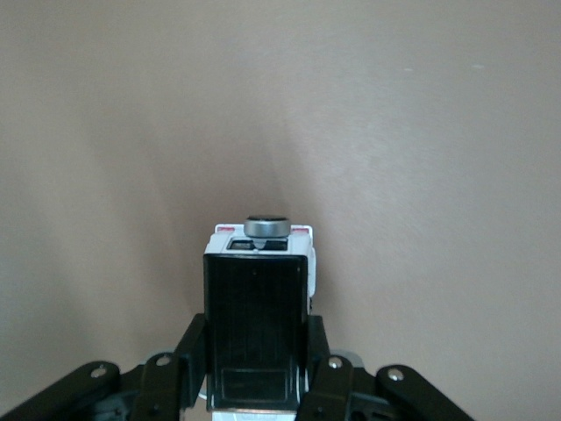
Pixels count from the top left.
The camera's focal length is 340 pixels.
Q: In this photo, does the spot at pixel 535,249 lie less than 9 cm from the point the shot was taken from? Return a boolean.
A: False
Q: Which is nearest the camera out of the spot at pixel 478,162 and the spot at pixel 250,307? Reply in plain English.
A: the spot at pixel 250,307
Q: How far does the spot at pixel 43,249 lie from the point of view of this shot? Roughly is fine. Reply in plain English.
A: The spot at pixel 43,249 sits about 23 cm away.
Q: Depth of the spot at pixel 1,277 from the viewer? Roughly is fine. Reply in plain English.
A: Estimated at 23 cm.
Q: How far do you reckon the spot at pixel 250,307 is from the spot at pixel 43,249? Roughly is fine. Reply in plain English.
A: About 18 cm, straight-line.
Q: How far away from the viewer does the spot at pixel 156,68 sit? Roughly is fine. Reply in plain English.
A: The spot at pixel 156,68 sits about 21 cm away.
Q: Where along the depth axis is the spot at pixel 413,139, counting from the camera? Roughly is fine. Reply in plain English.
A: Close to 21 cm.
